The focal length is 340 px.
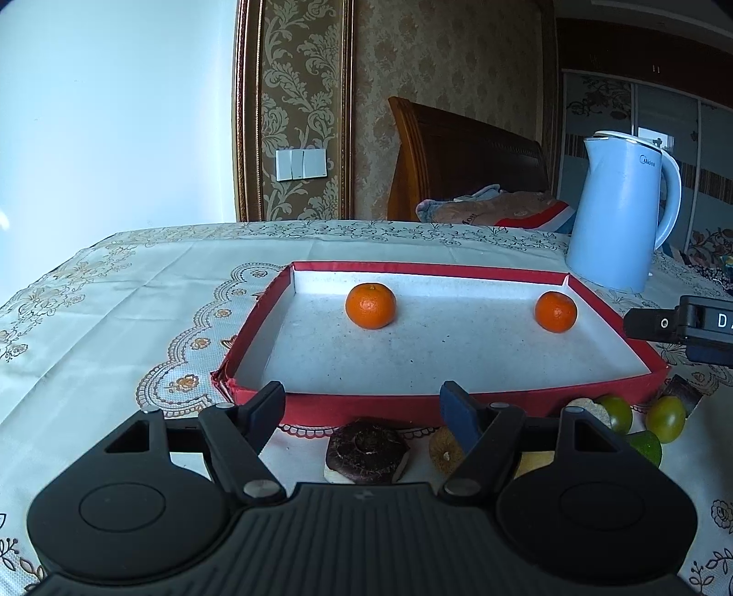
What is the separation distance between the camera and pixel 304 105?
86.9 cm

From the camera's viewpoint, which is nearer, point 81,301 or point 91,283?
point 81,301

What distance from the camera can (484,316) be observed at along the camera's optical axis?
31.6 centimetres

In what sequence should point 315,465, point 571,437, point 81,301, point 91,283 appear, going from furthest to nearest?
point 91,283
point 81,301
point 315,465
point 571,437

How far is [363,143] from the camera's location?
1133 millimetres

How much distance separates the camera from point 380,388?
228 millimetres

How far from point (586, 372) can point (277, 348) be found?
255 millimetres

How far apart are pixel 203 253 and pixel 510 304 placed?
425 millimetres

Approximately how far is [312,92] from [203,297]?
812mm

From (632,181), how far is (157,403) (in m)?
0.598

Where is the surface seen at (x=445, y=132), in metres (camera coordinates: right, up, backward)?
(0.354, 0.735, -1.306)

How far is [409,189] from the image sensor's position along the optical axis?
1224mm

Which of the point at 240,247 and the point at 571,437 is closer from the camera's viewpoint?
the point at 571,437

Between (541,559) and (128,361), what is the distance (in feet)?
0.975

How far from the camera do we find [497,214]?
1187 millimetres

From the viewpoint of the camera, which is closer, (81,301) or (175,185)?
(81,301)

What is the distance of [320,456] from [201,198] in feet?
2.710

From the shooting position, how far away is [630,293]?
1.304 ft

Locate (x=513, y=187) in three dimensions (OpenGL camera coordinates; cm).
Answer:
(93.1, 72.2, -188.1)

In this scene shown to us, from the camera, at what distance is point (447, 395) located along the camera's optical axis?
12.7 centimetres

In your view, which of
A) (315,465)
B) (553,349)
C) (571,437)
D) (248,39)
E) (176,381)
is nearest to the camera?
(571,437)

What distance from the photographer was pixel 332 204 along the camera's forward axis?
42.30 inches

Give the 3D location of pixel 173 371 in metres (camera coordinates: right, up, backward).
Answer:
(-0.145, -0.051, -0.233)
